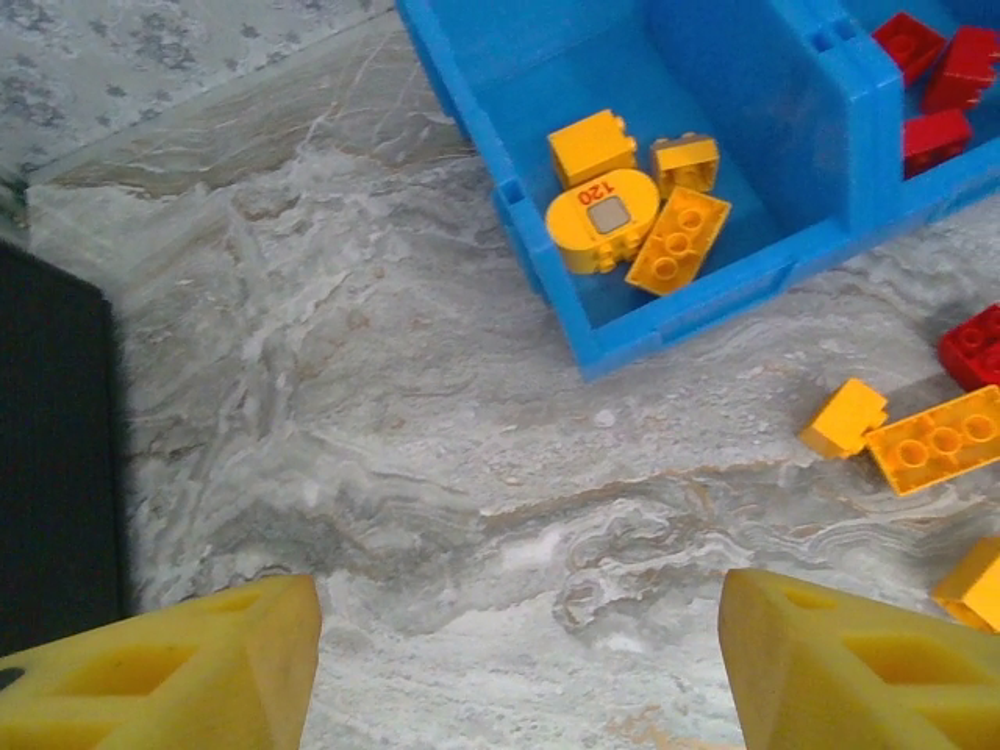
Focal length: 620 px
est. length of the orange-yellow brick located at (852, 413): 0.04 metres
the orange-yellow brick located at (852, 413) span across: 0.02 metres
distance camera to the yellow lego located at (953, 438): 0.28 metres
